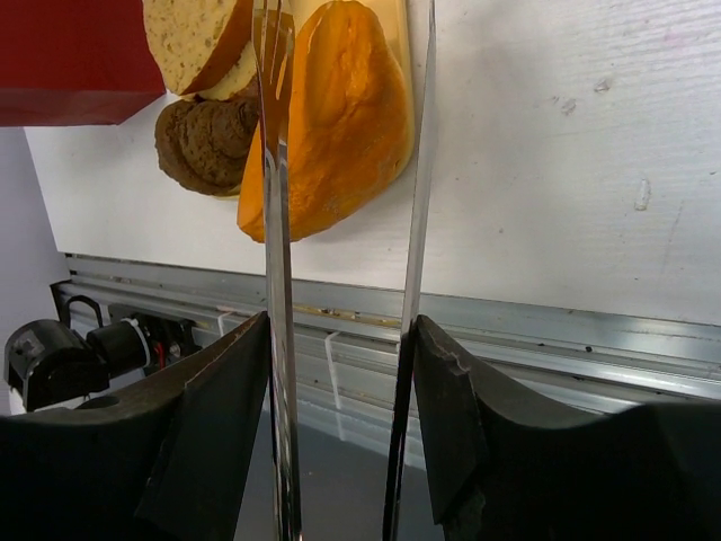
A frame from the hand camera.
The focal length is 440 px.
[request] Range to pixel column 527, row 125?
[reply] Around 219 mm.
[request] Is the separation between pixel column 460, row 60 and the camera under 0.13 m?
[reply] No.
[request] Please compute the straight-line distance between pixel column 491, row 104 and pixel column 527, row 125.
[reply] About 22 mm apart.
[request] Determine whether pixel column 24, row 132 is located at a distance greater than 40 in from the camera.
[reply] No.
